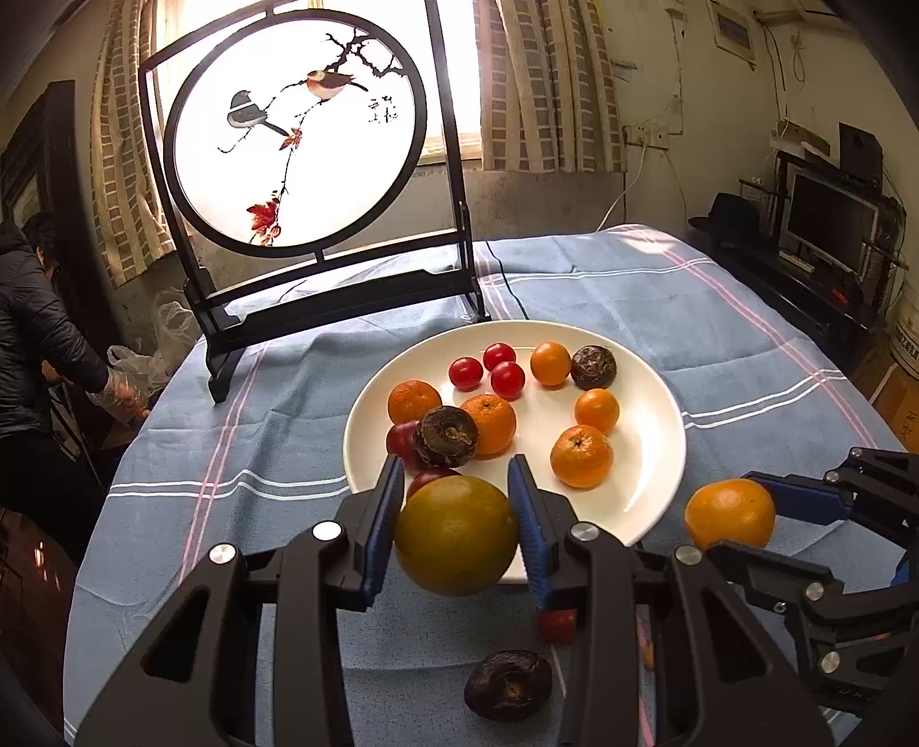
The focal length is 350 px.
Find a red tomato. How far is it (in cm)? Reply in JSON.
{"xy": [467, 372], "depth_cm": 31.1}
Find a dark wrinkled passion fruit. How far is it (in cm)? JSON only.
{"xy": [448, 434], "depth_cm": 21.8}
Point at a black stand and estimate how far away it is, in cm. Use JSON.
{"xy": [228, 335], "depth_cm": 40.2}
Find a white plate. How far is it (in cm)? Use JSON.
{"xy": [636, 491], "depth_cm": 21.0}
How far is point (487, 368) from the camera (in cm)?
32.3
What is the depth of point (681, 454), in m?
0.198
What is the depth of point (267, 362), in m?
0.406
